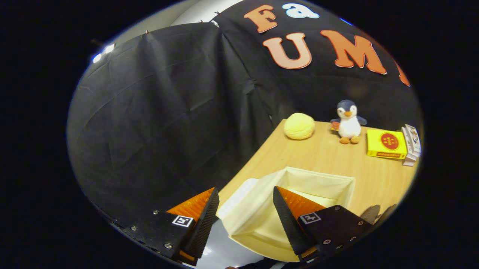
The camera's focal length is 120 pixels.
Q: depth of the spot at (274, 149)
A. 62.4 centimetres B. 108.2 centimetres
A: A
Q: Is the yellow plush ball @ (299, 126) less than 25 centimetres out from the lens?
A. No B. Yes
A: A
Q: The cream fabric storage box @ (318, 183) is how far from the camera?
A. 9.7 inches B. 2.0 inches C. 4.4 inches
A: A
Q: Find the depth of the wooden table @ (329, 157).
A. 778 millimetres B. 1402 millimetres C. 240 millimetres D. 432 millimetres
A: D
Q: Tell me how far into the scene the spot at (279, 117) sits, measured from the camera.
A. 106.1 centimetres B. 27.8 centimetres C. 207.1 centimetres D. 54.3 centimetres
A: A
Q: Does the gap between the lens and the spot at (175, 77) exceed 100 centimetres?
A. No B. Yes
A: A
